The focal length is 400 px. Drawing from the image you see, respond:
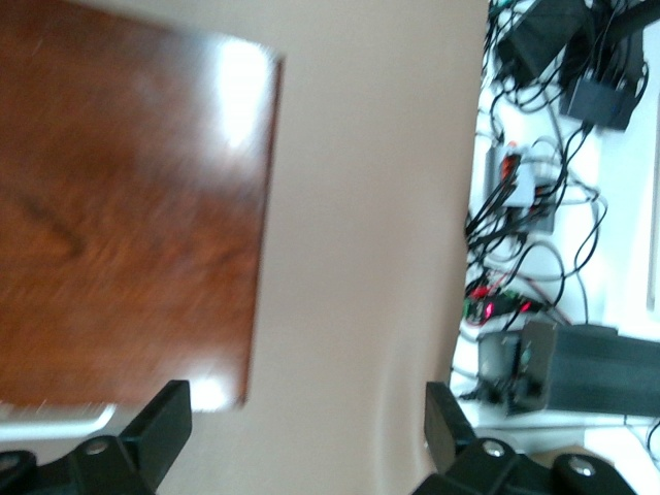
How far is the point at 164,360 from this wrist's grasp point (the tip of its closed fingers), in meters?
0.14

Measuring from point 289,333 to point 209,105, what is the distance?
1.029ft

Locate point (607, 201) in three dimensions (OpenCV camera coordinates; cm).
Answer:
(48.5, -8.9, 70.0)

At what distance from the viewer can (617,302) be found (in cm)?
70.4

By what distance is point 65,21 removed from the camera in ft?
0.80

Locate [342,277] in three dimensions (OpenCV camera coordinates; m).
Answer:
(0.013, 0.035, 0.536)

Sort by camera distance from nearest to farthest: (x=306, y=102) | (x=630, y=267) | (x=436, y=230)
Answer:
(x=306, y=102) < (x=436, y=230) < (x=630, y=267)

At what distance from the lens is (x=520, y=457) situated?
10.3cm

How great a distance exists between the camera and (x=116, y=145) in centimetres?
25.3

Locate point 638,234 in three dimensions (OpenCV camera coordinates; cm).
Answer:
(55.6, -3.2, 72.0)

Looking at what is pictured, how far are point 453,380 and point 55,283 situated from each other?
0.53 m

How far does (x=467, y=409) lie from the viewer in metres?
0.60

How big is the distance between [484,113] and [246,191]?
1.608 feet

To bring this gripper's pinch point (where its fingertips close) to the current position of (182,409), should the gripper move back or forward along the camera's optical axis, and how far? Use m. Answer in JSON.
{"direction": "back", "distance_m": 0.020}

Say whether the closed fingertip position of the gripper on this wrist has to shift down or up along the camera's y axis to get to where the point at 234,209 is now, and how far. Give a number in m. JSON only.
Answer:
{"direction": "up", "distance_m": 0.092}

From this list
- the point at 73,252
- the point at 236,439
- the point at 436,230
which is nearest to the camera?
the point at 73,252

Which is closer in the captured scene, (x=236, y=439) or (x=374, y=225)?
(x=236, y=439)

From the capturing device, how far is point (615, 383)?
538 mm

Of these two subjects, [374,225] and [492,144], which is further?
[492,144]

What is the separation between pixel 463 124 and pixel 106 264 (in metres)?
0.54

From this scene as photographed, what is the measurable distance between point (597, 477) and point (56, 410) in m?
0.28

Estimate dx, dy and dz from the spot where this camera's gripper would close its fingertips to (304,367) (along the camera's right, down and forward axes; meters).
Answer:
(-0.027, 0.087, 0.352)

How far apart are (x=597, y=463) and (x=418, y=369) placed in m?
0.50

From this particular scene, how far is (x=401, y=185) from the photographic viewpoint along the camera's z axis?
0.57 meters

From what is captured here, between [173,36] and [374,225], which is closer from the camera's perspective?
[173,36]

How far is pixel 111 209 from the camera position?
252 mm

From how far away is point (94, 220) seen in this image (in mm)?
249
